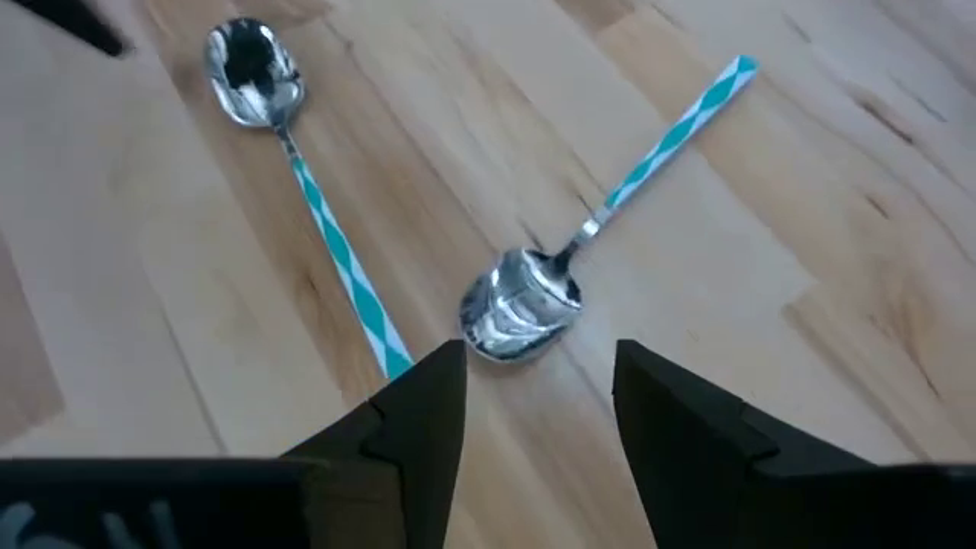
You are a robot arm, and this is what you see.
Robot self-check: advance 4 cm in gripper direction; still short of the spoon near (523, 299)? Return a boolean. true
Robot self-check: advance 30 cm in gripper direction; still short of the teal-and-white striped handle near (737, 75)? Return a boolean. false
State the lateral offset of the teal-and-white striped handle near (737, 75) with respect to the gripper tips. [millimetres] right: 92 mm
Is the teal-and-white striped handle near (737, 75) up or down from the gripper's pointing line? up
